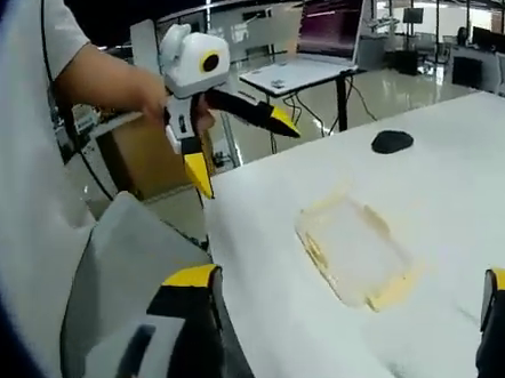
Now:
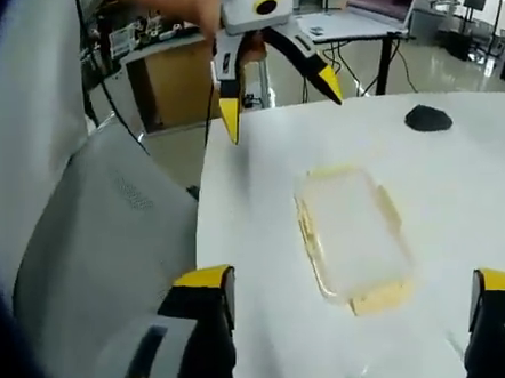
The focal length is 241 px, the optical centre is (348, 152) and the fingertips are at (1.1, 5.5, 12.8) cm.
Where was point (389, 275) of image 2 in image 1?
[392, 272]
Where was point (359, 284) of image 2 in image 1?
[371, 287]
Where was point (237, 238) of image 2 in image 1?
[256, 278]
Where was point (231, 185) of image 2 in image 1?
[237, 234]
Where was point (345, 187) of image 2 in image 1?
[338, 215]
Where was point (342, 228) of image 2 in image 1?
[344, 248]
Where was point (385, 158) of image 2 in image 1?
[363, 183]
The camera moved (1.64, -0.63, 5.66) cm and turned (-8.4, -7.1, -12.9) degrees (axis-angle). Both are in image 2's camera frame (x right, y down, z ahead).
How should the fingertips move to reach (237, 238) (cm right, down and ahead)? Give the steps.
In image 1: (256, 278)
Lens distortion: too large to triangulate
Depth by eye ~ 25.0 cm
Right of the camera ~ -13.2 cm
Down from the camera ~ 10.1 cm
Offset = (right, down, depth) - fingertips = (-13.2, 10.1, 25.0) - (1.1, 5.5, 12.8) = (-14.3, 4.6, 12.2) cm
Between the fingers? no
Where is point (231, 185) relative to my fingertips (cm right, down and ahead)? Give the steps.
In image 1: (237, 234)
Lens distortion: too large to triangulate
Depth by eye ~ 31.3 cm
Right of the camera ~ -16.8 cm
Down from the camera ~ 4.7 cm
Offset = (right, down, depth) - fingertips = (-16.8, 4.7, 31.3) - (1.1, 5.5, 12.8) = (-17.9, -0.8, 18.5) cm
Between the fingers? no
